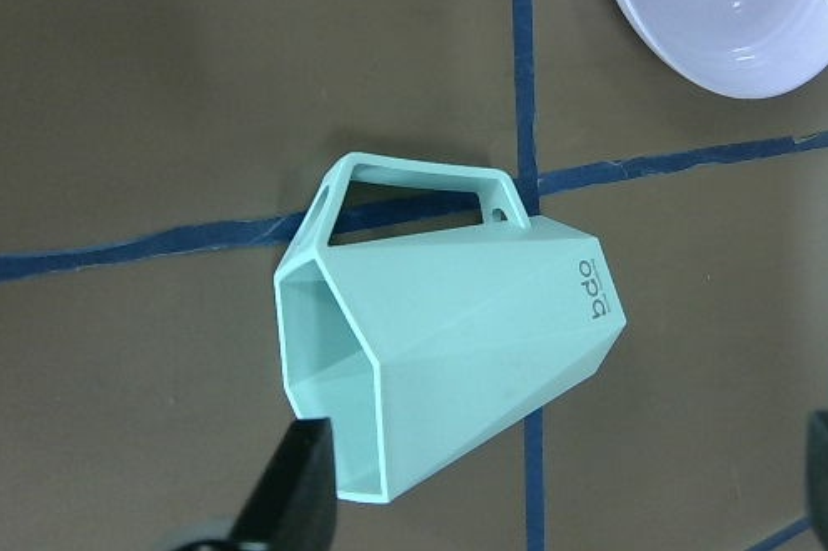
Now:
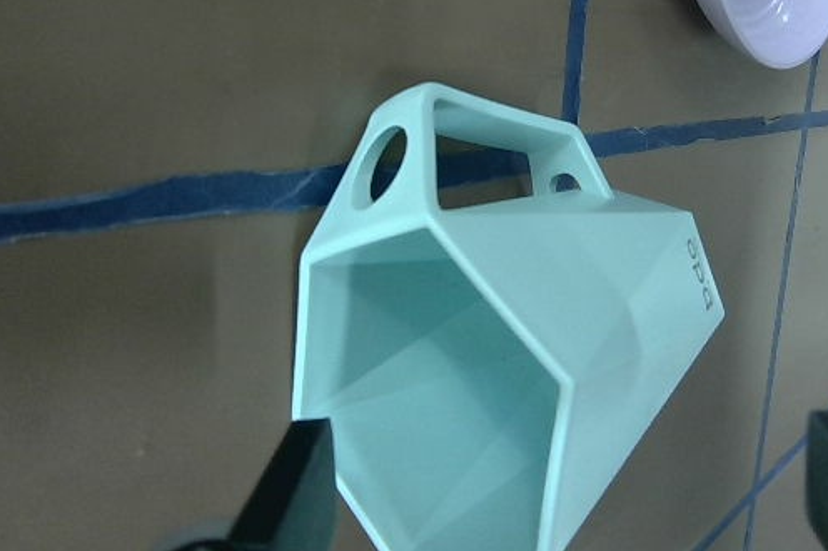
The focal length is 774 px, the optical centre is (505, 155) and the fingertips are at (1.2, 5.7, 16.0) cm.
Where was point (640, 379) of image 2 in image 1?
[481, 368]
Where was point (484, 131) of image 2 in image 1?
[419, 180]
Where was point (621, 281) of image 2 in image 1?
[478, 296]
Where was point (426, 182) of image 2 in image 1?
[323, 228]
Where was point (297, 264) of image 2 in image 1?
[273, 281]
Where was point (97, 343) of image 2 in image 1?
[136, 332]
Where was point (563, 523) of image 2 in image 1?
[404, 467]
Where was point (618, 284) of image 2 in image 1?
[472, 298]
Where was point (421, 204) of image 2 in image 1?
[314, 243]
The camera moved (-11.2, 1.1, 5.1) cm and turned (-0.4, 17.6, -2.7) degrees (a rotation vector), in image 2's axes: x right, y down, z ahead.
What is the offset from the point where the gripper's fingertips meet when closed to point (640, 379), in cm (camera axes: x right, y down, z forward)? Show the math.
In image 1: (481, 368)
Lens distortion: small
Corrected for the turn = (481, 368) rotated by (0.4, -17.6, 2.7) degrees = (222, 368)
Disparity in x = 222 - 640 = -418 px
Pixels from centre = 222 - 505 = -283 px
Depth = (focal length * move right - pixels from centre * move ahead) / disparity = (774 * (-11.2) - (-283) * 5.1) / (-418) = (-8668.8 - (-1443.3)) / (-418) = -7225.5 / (-418) = 17.3 cm
Right of the camera = (x - centre x) * depth / focal length = (640 - 505) * 17.3 / 774 = 3.0 cm
Down from the camera = (y - centre y) * depth / focal length = (379 - 155) * 17.3 / 774 = 5.0 cm
Offset = (right, down, depth) - fingertips = (3.0, 5.0, 17.3) - (1.2, 5.7, 16.0) = (1.8, -0.7, 1.3) cm
Would the fingertips close on that exact spot? maybe
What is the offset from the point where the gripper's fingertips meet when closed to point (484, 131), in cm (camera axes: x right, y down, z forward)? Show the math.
In image 1: (419, 180)
Lens distortion: small
Corrected for the turn = (419, 180) rotated by (0.4, -17.6, 2.7) degrees = (160, 166)
Disparity in x = 160 - 484 = -324 px
Pixels from centre = 160 - 505 = -345 px
Depth = (focal length * move right - pixels from centre * move ahead) / disparity = (774 * (-11.2) - (-345) * 5.1) / (-324) = (-8668.8 - (-1759.5)) / (-324) = -6909.3 / (-324) = 21.3 cm
Right of the camera = (x - centre x) * depth / focal length = (484 - 505) * 21.3 / 774 = -0.6 cm
Down from the camera = (y - centre y) * depth / focal length = (131 - 155) * 21.3 / 774 = -0.7 cm
Offset = (right, down, depth) - fingertips = (-0.6, -0.7, 21.3) - (1.2, 5.7, 16.0) = (-1.8, -6.4, 5.3) cm
Would the fingertips close on that exact spot? no
